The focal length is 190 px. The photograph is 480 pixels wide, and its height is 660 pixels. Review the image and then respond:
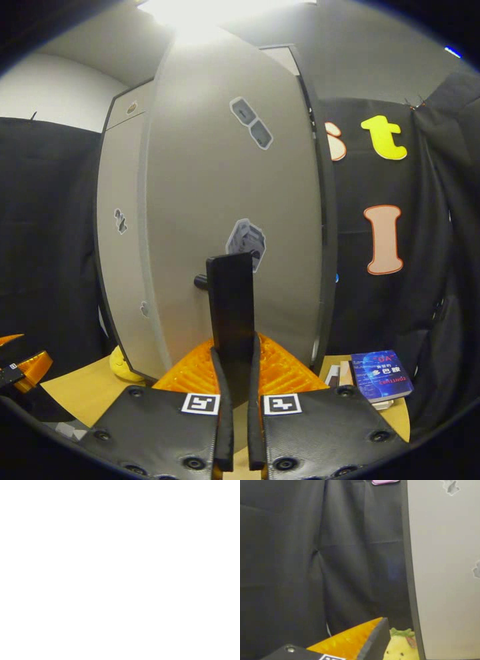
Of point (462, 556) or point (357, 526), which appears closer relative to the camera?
point (462, 556)

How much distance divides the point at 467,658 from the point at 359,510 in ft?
3.16

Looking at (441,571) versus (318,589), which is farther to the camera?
(318,589)

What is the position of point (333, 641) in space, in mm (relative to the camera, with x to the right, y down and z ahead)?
(-22, 55, 122)

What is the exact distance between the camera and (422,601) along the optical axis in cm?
42.0

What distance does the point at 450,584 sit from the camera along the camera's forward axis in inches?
14.72

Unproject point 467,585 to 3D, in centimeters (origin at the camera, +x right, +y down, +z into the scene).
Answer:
(21.7, 4.5, 35.4)

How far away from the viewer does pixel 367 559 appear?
1078mm

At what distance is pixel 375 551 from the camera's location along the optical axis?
1.05 metres

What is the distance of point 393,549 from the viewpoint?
1.01 m

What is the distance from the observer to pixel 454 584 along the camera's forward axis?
1.209 feet

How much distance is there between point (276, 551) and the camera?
870 mm

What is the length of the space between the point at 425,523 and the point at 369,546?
0.69m

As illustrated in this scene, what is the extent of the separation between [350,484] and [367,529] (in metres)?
0.34

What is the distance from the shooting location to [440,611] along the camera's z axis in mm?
402

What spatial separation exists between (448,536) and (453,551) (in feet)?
0.12

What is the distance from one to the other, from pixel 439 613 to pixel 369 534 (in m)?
0.74

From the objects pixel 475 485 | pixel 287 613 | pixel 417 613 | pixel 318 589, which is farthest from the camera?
pixel 318 589

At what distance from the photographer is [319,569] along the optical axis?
3.780 ft

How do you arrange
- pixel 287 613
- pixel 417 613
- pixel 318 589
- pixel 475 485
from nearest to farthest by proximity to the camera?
pixel 475 485 → pixel 417 613 → pixel 287 613 → pixel 318 589

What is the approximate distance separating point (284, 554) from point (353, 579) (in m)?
0.42

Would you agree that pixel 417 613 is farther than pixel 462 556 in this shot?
Yes

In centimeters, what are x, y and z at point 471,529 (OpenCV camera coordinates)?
(22.2, -8.7, 32.5)
